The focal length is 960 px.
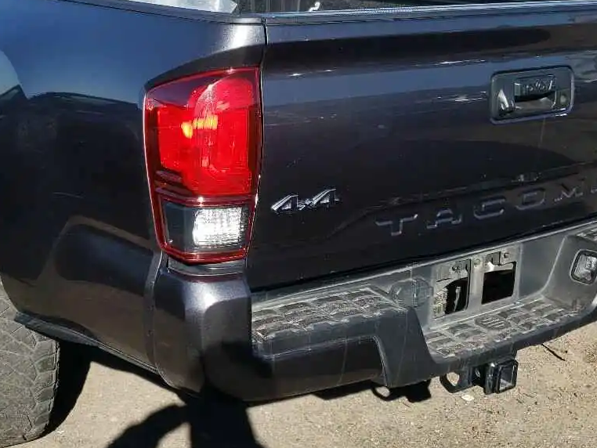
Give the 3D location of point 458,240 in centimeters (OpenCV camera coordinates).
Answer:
(45, 4, 275)

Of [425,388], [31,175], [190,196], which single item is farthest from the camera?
[425,388]

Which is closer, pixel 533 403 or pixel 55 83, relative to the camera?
pixel 55 83

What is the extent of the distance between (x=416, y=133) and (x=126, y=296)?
849mm

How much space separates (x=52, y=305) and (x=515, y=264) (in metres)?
1.39

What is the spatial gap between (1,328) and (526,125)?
169cm

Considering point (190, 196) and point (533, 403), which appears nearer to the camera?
point (190, 196)

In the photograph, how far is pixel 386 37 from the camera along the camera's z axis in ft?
7.74

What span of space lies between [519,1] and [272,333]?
6.00ft

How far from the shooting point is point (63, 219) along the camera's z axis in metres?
2.53

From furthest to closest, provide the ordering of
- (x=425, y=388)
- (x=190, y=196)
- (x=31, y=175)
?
(x=425, y=388)
(x=31, y=175)
(x=190, y=196)

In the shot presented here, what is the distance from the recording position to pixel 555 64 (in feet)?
9.18

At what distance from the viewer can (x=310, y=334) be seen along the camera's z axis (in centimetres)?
237

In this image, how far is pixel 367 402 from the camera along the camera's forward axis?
369cm

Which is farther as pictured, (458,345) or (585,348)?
(585,348)

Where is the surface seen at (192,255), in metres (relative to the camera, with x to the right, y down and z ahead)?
(-0.25, 0.07, 2.24)

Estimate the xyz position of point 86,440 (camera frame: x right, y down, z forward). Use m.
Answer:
(-0.74, 0.76, 3.33)

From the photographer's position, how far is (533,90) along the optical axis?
108 inches

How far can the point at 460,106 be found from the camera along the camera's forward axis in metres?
2.58

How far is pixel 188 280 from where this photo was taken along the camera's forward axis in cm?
224

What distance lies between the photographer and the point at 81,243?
2.49 metres

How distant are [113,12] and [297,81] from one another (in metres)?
0.54

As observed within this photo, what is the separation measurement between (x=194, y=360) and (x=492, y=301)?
110 centimetres
